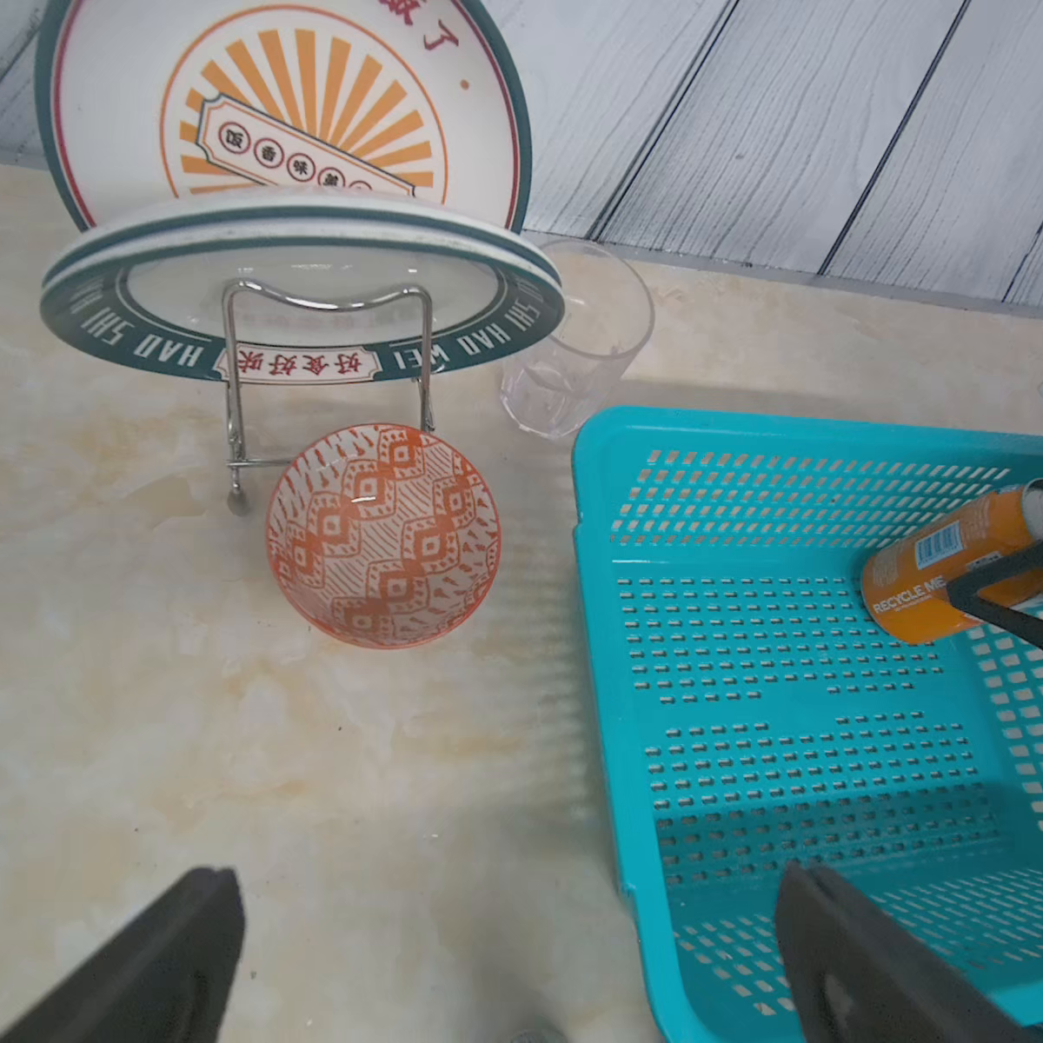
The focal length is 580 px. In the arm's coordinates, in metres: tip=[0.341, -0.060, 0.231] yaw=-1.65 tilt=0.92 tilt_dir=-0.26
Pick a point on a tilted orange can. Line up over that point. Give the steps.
Tilted orange can: at (929, 578)
Where the gripper would land: (388, 854)
Error right in the image ≈ 0.310 m
Error up in the image ≈ 0.142 m
Image right, in the arm's axes = (cos(yaw), sin(yaw)) = (cos(-1.65), sin(-1.65)) = (-0.079, -0.997)
Image up, in the arm's axes = (-sin(yaw), cos(yaw)) = (0.997, -0.079)
Move = error right × image right + error up × image up = 0.310 × (-0.079, -0.997) + 0.142 × (0.997, -0.079) = (0.117, -0.320) m
New position = tip + move = (0.341, -0.060) + (0.117, -0.320) = (0.458, -0.380) m
Distance to move = √(0.117² + (-0.320)²) = 0.341 m
Lined up already (within 0.02 m)? 0.341 ≥ 0.02, so no
